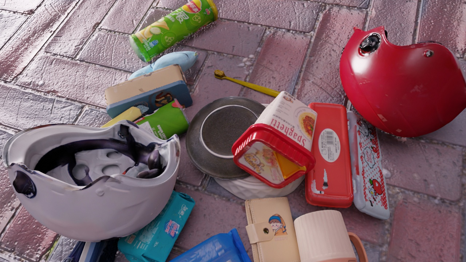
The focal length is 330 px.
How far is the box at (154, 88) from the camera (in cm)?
70.4
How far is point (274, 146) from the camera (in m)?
0.50
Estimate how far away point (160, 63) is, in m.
0.72
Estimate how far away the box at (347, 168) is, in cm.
58.4
